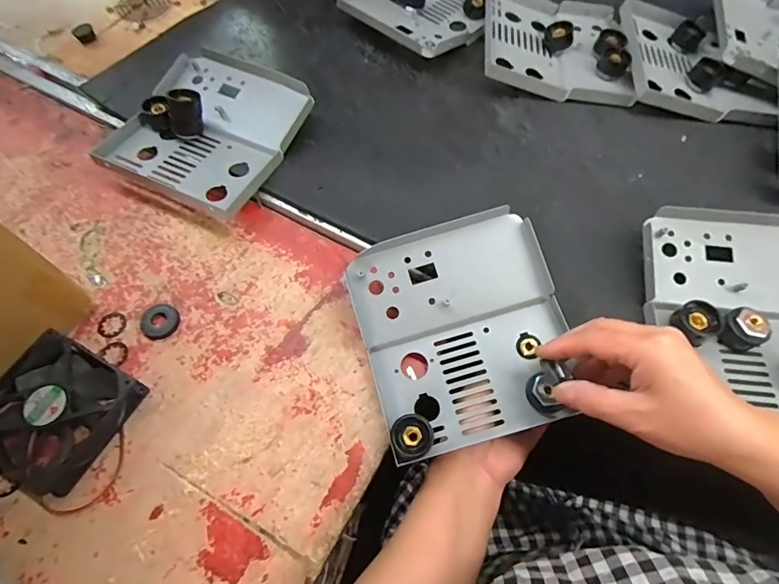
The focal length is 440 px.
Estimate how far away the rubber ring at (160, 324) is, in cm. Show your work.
Endpoints: (140, 322), (180, 322)
Real size ≈ 3.4 cm
Size in the image = 180 − 140 = 40 px
Depth = focal length × real size / size in the image = 440 × 3.4 / 40 = 37.4 cm
